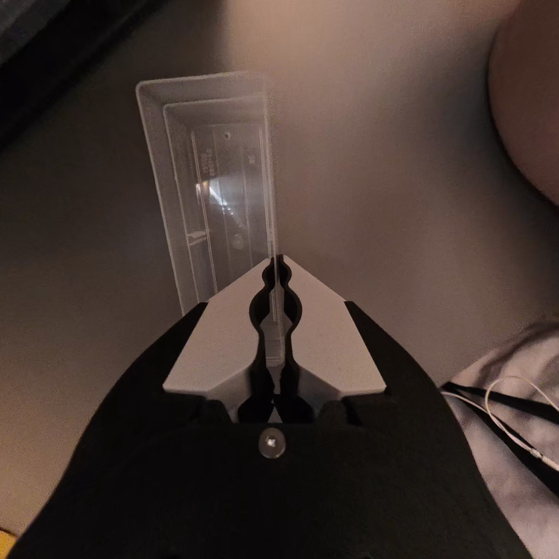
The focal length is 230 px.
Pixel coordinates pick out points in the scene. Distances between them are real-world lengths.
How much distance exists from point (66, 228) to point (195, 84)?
0.123m

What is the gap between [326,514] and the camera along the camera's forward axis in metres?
0.041

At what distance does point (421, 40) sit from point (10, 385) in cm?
37.0

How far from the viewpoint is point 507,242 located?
0.186m

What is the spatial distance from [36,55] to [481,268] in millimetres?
308

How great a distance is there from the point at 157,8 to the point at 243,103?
69 mm

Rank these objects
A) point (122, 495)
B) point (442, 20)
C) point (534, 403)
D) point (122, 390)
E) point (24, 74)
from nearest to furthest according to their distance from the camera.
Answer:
1. point (122, 495)
2. point (122, 390)
3. point (24, 74)
4. point (442, 20)
5. point (534, 403)

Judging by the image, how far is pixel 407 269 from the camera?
0.606ft

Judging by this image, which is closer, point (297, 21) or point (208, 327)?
point (208, 327)

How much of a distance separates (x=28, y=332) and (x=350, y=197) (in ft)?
0.817

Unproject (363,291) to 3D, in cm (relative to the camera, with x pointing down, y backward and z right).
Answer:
(0.9, -18.6, 6.7)

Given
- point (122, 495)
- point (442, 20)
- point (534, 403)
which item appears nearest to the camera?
point (122, 495)

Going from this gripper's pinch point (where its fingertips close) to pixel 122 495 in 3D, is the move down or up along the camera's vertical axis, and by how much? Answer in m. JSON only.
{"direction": "down", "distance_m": 0.054}

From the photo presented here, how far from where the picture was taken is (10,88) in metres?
0.115

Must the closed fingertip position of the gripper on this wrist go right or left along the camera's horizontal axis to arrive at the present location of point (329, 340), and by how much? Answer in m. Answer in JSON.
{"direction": "right", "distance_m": 0.017}

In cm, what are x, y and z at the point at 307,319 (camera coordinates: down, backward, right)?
(1.5, -8.7, 1.1)

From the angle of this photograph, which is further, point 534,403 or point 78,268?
point 534,403

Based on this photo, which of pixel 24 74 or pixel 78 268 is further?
pixel 78 268

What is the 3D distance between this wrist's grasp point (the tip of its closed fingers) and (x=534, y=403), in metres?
0.260

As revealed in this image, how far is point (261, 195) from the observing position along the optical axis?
0.510 feet

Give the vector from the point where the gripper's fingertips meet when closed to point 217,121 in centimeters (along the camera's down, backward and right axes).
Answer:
(-7.8, 1.6, -3.5)

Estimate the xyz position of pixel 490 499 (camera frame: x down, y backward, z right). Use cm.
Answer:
(4.3, -4.5, 4.1)

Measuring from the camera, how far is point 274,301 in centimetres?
17.0

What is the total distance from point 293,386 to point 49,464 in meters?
0.269

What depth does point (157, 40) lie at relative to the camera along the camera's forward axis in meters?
0.130

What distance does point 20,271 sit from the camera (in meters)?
0.156

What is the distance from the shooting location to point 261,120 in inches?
5.44
